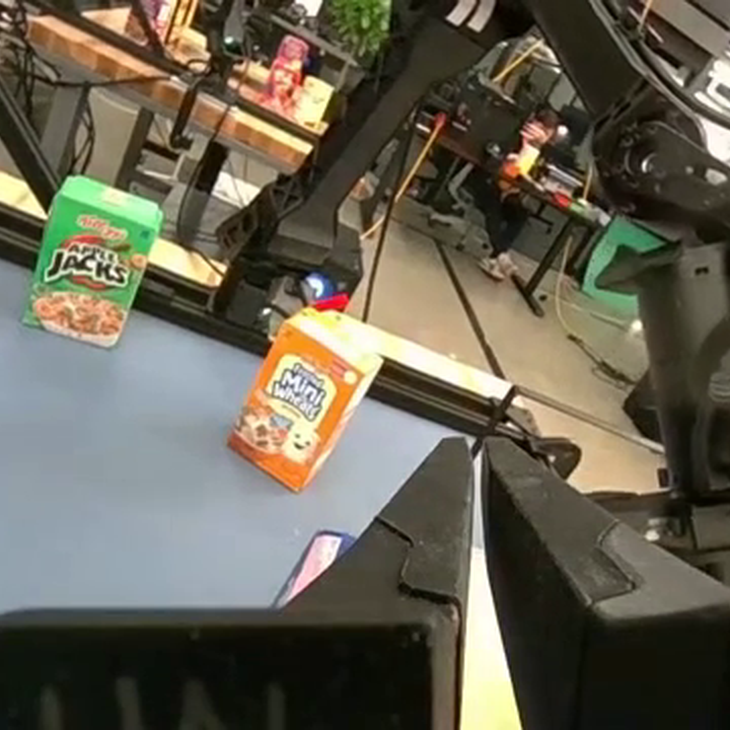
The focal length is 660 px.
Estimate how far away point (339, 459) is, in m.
0.593
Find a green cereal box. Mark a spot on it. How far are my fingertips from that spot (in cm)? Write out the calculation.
Where the fingertips would meet: pixel (489, 475), depth ≈ 10.9 cm
Green cereal box: pixel (102, 222), depth ≈ 52.6 cm
Forward = object depth - fingertip depth = 52.6 - 10.9 = 41.7 cm
Right of the fingertips ≈ -27.0 cm
Down from the fingertips ≈ -13.1 cm
Distance = √(forward² + right² + down²) = √(41.7² + (-27.0)² + (-13.1)²) = 51.4 cm
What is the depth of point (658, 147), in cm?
32.2
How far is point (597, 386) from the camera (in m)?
3.798
